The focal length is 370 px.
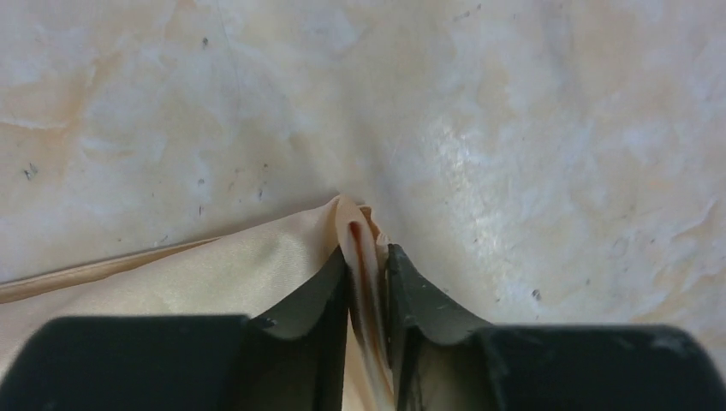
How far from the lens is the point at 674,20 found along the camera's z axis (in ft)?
0.51

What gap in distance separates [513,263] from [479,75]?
3.31 inches

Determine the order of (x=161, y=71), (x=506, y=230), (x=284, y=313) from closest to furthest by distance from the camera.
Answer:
(x=284, y=313) → (x=161, y=71) → (x=506, y=230)

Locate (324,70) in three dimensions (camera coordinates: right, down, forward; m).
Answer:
(-0.018, -0.054, 0.147)

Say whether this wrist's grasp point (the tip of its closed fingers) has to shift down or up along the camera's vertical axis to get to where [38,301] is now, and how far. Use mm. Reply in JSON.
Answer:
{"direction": "down", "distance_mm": 21}

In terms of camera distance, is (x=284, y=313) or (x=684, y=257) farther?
(x=684, y=257)

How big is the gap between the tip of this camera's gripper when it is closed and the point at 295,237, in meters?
0.03

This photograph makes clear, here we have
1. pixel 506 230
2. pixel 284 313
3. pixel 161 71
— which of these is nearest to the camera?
pixel 284 313

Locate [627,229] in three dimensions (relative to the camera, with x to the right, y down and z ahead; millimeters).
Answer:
(120, 11, 170)

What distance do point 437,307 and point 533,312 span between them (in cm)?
11.3

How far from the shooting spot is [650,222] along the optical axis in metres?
0.17

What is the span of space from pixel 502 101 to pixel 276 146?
0.316ft

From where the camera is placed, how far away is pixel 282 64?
14.6cm

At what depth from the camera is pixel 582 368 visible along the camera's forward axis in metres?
0.03

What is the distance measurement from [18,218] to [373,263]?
0.14 metres

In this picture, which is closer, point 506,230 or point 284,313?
point 284,313

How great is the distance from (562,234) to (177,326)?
171 millimetres

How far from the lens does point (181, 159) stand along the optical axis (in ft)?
0.49

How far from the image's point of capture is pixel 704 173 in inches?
6.60

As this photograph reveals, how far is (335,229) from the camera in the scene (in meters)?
0.15

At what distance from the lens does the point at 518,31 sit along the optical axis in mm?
150

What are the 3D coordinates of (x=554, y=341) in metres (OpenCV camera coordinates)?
(0.016, 0.012, 0.032)

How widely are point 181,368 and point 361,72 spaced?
136mm

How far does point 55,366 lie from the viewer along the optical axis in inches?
1.23

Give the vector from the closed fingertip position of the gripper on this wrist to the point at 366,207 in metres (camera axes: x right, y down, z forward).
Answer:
(-0.001, -0.018, 0.008)

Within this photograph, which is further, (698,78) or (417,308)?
(698,78)

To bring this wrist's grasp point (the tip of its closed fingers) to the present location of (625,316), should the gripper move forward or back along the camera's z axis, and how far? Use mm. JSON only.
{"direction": "forward", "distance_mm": 29}
